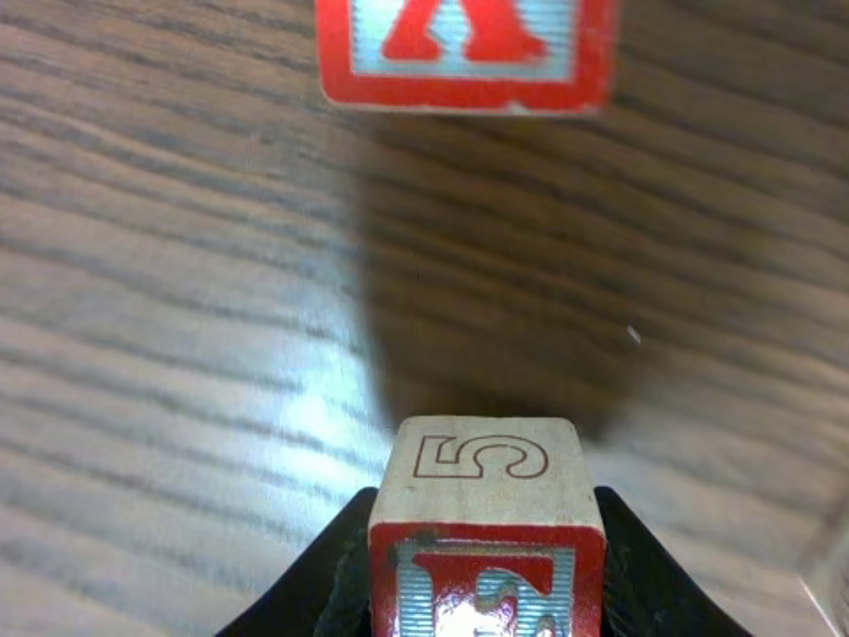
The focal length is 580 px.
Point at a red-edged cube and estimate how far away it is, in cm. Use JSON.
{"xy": [492, 55], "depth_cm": 5.8}
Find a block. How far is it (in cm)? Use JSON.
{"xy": [483, 524], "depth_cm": 7.2}
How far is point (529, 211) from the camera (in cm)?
9.3
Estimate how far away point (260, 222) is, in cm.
9.5
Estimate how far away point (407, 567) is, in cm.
7.3
